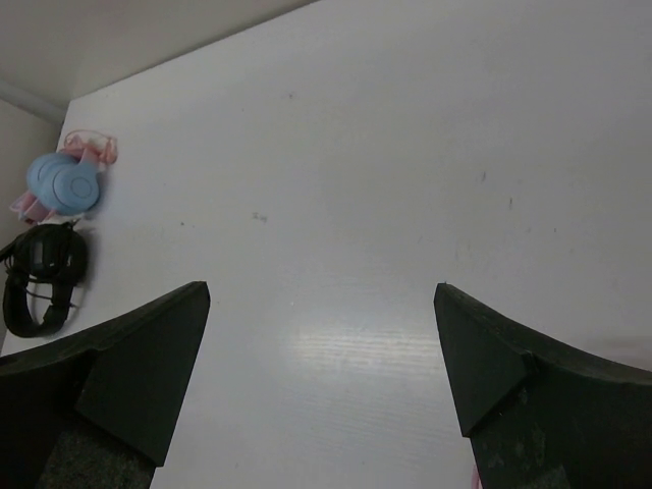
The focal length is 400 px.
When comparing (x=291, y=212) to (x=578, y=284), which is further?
(x=291, y=212)

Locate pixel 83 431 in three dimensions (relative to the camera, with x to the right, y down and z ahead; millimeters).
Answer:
(-49, 37, 77)

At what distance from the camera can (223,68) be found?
60.5 cm

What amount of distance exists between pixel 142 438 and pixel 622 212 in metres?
0.356

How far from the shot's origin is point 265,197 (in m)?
0.495

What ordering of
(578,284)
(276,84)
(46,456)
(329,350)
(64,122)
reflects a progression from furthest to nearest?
(64,122), (276,84), (329,350), (578,284), (46,456)

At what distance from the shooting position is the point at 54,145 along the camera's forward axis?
854mm

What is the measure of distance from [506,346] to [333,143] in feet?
1.334

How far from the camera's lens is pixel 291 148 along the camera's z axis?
49.6 cm

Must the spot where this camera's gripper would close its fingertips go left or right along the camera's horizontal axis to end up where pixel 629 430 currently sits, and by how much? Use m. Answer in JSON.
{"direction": "right", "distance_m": 0.045}

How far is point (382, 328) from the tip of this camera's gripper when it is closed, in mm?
245

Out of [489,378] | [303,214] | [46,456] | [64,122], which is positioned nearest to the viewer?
[46,456]

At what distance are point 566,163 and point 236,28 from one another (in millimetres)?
509

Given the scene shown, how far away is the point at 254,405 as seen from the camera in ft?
1.394

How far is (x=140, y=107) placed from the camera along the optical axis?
689 mm

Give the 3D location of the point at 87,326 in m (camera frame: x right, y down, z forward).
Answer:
(-0.374, 0.128, 0.598)

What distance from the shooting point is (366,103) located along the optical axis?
18.13 inches

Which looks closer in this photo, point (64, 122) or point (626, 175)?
point (626, 175)

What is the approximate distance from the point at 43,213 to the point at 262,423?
52.8cm

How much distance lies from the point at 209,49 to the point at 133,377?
2.156 ft

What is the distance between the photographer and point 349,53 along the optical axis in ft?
1.614

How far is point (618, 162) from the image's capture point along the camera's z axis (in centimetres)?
32.3

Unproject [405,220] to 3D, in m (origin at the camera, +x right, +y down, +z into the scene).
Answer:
(0.071, -0.021, 0.399)

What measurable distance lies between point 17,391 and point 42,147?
38.75 inches

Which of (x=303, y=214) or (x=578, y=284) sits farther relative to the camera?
(x=303, y=214)

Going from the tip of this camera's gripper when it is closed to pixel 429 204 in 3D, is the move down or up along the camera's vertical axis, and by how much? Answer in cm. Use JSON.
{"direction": "up", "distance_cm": 5.6}

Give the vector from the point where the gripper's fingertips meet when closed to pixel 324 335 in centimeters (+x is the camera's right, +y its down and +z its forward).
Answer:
(-0.5, 7.7, 25.8)
